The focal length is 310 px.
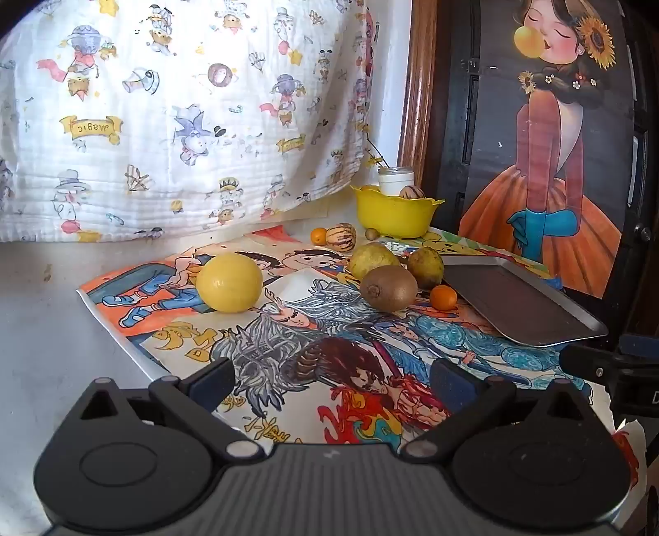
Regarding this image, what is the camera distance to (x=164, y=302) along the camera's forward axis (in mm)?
271

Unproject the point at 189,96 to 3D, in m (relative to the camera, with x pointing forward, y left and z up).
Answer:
(0.276, 0.166, 0.219)

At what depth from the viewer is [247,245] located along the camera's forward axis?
474 mm

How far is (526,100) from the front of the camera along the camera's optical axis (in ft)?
2.322

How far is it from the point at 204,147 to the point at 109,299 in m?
0.206

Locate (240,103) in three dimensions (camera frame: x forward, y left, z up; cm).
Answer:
(33.6, 12.0, 23.9)

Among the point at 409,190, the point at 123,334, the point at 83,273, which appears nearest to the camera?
the point at 123,334

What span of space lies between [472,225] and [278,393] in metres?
0.955

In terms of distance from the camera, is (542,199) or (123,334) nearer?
(123,334)

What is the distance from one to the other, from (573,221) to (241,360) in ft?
3.441

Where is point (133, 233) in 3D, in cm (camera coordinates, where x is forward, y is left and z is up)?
(29.2, 22.7, 6.0)

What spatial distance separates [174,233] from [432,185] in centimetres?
86.9

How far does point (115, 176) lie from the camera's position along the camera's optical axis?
9.69 inches

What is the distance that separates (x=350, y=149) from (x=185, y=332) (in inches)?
22.60

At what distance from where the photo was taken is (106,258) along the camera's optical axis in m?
0.293

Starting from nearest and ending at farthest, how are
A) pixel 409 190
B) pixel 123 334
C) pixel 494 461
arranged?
pixel 494 461, pixel 123 334, pixel 409 190

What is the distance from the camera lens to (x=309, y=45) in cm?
38.9

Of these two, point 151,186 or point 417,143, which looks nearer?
point 151,186

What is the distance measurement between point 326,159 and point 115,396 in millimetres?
587

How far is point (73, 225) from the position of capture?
8.97 inches

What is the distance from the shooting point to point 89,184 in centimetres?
22.4

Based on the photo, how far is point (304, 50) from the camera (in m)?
0.385
